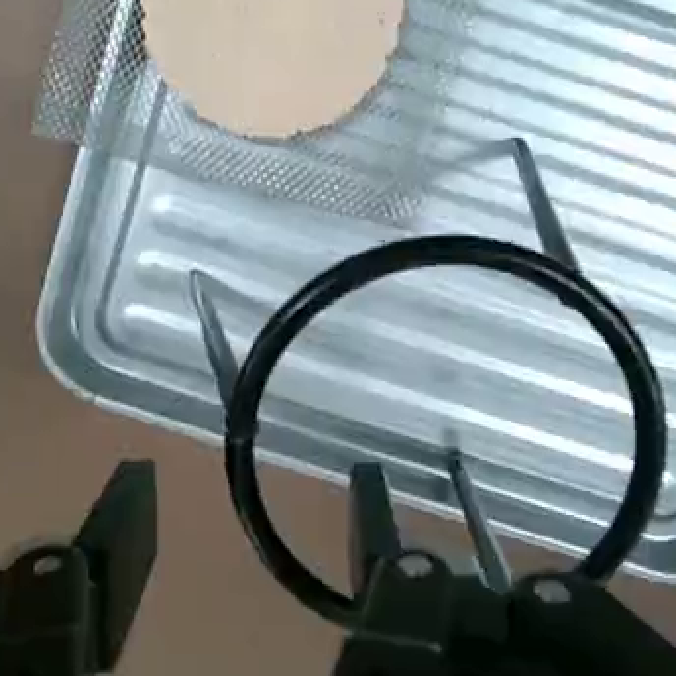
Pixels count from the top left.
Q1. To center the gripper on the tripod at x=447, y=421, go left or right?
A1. Right

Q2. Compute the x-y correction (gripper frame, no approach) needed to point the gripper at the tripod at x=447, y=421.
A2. Right 6.0 cm, down 2.3 cm

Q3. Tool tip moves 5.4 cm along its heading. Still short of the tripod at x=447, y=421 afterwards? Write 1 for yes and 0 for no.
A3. 1

